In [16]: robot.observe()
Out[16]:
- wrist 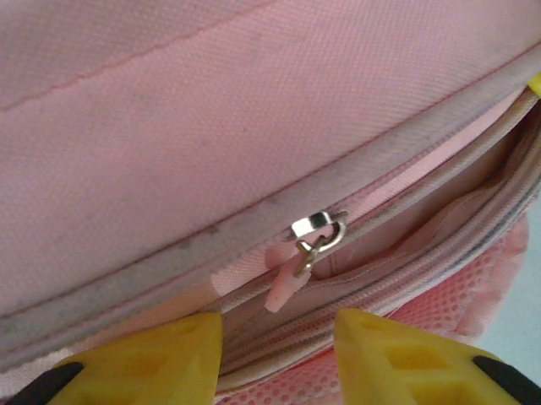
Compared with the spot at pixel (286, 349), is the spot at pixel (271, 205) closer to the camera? Yes.
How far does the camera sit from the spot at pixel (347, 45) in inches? 3.0 inches.
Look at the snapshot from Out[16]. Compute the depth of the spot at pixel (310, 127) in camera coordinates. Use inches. 3.0 inches.
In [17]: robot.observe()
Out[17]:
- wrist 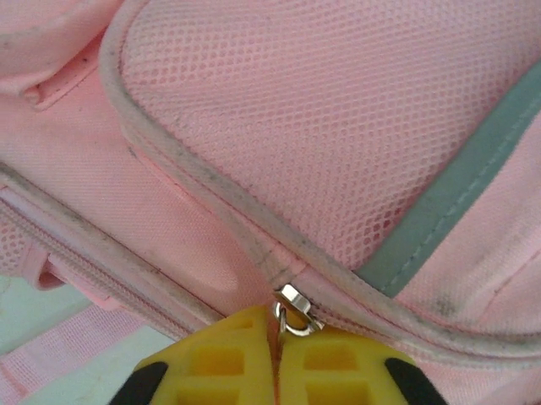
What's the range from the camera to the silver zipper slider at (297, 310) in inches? 3.0 inches.
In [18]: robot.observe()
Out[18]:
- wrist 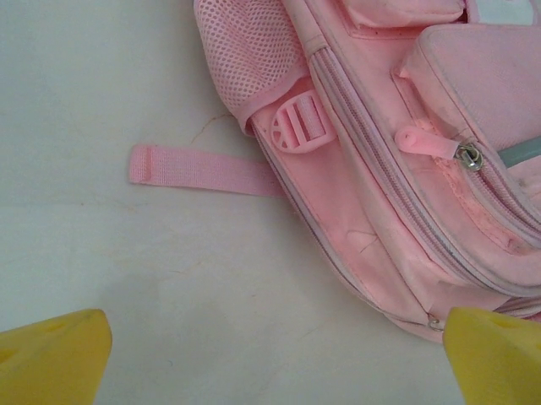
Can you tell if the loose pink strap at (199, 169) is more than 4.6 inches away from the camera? Yes.
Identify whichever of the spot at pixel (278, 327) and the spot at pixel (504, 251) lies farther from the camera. The spot at pixel (278, 327).
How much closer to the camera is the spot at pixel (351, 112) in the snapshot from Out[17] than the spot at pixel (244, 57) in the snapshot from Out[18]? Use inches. 5.0 inches.
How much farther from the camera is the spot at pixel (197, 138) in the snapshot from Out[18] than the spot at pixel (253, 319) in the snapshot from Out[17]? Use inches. 5.8 inches.
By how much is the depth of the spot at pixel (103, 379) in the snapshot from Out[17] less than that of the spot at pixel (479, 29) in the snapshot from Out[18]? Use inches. 1.8 inches.
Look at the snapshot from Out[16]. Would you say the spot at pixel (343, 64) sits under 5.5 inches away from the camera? Yes.
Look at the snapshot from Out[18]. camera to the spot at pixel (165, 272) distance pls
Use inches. 7.9 inches.
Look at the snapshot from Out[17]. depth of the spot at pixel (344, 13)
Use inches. 3.3 inches.
